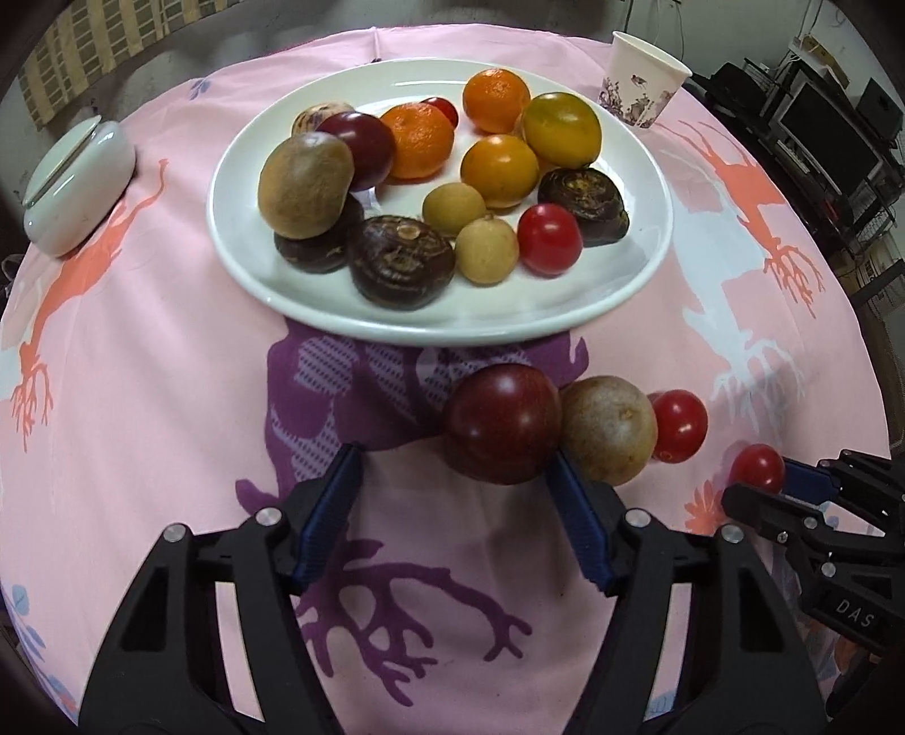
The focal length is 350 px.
If the dark red tomato seen at column 503, row 429 drifted to the left in the image, would it gain clearance from the brown kiwi-like fruit seen at column 305, row 187?
no
If x increases rightward in the image, is the image x of the brown kiwi-like fruit seen at column 305, row 187 minus the image x of the brown round fruit seen at column 611, row 429 positive or negative?
negative
A card covers exactly one half of the image, left or right. Which half must it be if the brown round fruit seen at column 611, row 429 is showing?
left
Suppose a robot must pull the red cherry tomato seen at column 679, row 424, not push it, so it ends up further off-centre in the image. Which side of the red cherry tomato seen at column 679, row 424 should the gripper hold, right or left?
right
If the image were flipped only top to bottom, which side of the red cherry tomato seen at column 679, row 424 would the dark red tomato seen at column 503, row 429 be on, left or right?
left
